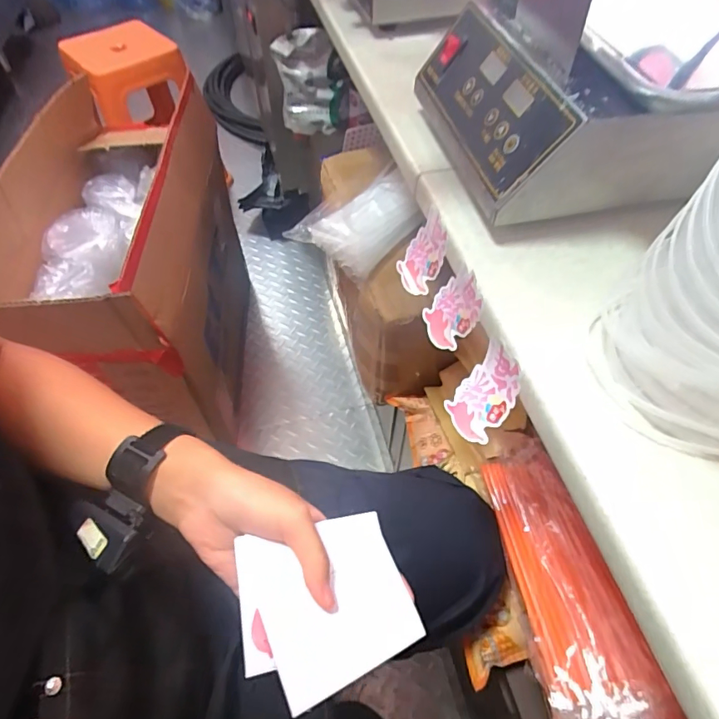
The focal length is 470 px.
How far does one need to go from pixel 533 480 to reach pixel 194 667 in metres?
0.367

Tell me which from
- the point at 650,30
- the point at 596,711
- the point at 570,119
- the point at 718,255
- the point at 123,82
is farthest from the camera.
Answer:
the point at 123,82

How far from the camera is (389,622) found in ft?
1.018

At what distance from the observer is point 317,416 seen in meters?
1.189

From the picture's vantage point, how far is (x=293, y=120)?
3.782 feet

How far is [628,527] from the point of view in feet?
0.861

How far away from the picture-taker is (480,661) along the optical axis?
0.530 meters

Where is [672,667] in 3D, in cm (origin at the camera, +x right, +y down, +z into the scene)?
(15.1, 14.8, 23.2)

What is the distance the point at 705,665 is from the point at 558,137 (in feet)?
1.026

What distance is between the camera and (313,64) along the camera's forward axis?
3.372 feet

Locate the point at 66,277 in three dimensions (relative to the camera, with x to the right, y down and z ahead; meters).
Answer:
(-0.508, -0.143, 0.792)

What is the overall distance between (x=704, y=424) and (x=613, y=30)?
1.771ft

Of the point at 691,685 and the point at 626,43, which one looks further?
the point at 626,43

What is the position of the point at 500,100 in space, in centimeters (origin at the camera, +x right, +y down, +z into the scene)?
(11.2, -20.6, 37.1)

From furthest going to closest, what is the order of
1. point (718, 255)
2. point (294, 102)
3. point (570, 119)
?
point (294, 102) > point (570, 119) > point (718, 255)

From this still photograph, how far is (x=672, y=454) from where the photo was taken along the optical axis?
281 millimetres

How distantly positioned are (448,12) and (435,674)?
105.5 centimetres

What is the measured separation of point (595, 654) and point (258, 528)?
0.296 meters

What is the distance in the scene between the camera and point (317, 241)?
57.1 centimetres

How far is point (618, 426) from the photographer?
0.944ft

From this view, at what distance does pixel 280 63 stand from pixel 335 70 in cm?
13.5

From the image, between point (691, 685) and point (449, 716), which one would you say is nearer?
point (691, 685)

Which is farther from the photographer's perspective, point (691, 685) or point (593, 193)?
point (593, 193)
